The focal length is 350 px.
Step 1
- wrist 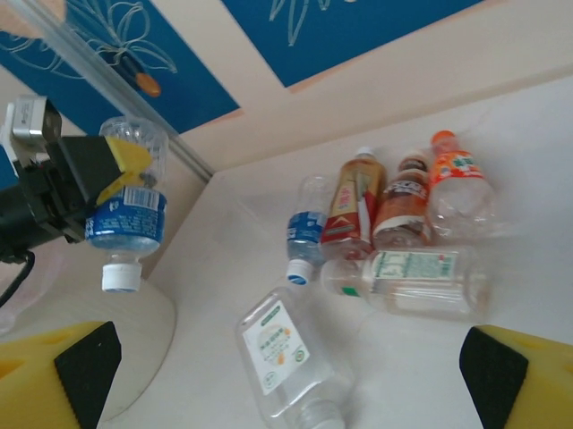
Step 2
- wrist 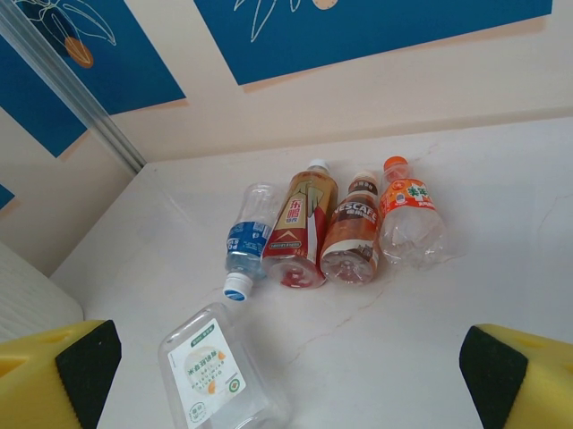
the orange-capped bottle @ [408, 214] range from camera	346 millimetres
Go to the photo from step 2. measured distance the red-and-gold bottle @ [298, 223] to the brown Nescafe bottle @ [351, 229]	61 millimetres
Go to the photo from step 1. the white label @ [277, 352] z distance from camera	358 millimetres
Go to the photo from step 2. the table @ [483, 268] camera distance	336 millimetres
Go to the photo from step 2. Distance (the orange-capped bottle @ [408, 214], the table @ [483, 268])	88 millimetres
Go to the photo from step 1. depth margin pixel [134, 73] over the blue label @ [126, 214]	465 millimetres
